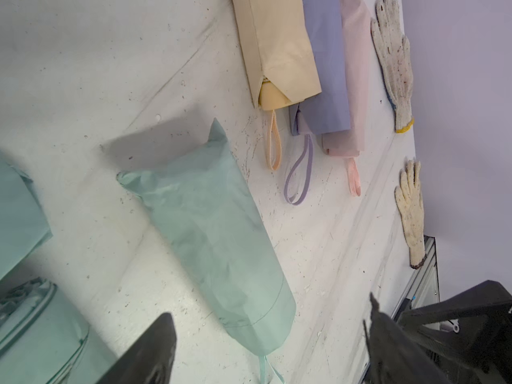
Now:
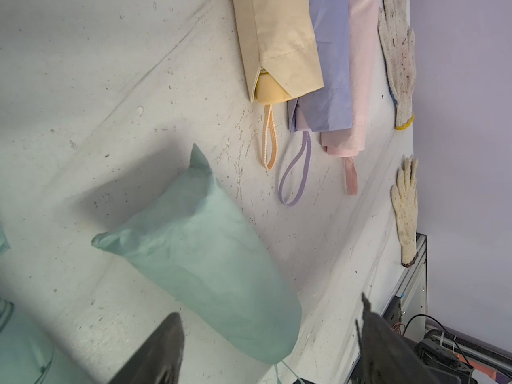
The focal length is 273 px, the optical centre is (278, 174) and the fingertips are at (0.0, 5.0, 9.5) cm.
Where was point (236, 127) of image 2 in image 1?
[243, 132]
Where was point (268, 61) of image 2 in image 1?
[269, 70]
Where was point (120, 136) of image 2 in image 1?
[142, 140]
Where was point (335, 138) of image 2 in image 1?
[336, 140]
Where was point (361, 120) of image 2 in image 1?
[360, 123]
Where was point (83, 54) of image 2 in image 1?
[111, 70]
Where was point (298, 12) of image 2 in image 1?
[295, 27]
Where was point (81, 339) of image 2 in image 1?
[109, 323]
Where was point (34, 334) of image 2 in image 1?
[73, 312]
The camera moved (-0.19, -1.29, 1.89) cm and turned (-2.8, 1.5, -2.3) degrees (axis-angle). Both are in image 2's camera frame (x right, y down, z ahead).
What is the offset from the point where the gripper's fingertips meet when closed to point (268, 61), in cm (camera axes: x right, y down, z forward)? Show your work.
Same point in image 1: (269, 70)
Lens distortion: small
With the camera's turn undone = (269, 70) rotated by (2.8, -1.5, 2.3) degrees = (266, 54)
Disparity in y = 54 − 61 = -7 px, too small to triangulate
Depth by eye ≈ 20.9 cm
Right of the camera ≈ -0.7 cm
Down from the camera ≈ -8.1 cm
From the fingertips = (right, down, depth) − fingertips = (-0.7, -8.1, 20.9) − (0.0, 5.0, 9.5) = (-0.7, -13.1, 11.4) cm
Between the fingers? no
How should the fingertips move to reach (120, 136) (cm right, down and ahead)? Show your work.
Same point in image 1: (142, 140)
Lens distortion: small
With the camera's turn undone = (142, 140) rotated by (2.8, -1.5, 2.3) degrees = (134, 120)
Disparity in y = 120 − 136 = -16 px
Pixels from centre = 120 − 174 = -54 px
Depth = (focal length × move down − pixels from centre × move ahead) / disparity = (273 × (-1.29) − (-54) × 1.89) / (-16) = (-352.17 − (-102.06)) / (-16) = -250.11 / (-16) = 15.6 cm
Right of the camera ≈ -9.0 cm
Down from the camera ≈ -2.0 cm
From the fingertips = (right, down, depth) − fingertips = (-9.0, -2.0, 15.6) − (0.0, 5.0, 9.5) = (-9.0, -7.0, 6.1) cm
Between the fingers? no
